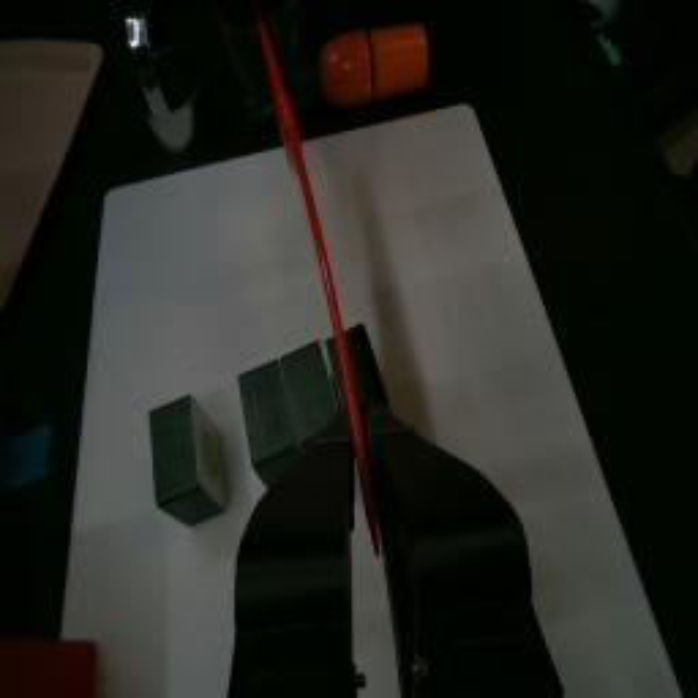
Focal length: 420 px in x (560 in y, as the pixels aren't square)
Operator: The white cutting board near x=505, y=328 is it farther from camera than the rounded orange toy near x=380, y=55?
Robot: No.
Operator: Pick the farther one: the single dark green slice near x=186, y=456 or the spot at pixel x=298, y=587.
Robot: The more distant is the single dark green slice near x=186, y=456.
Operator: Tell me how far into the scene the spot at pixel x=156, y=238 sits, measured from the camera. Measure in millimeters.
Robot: 243 millimeters or so.
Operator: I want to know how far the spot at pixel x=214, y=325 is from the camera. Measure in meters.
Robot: Maybe 0.220 meters.
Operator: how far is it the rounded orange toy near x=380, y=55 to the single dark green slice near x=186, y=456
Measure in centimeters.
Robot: Approximately 19.5 centimeters.
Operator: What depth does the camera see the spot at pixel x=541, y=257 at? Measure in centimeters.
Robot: It's 21.8 centimeters away.
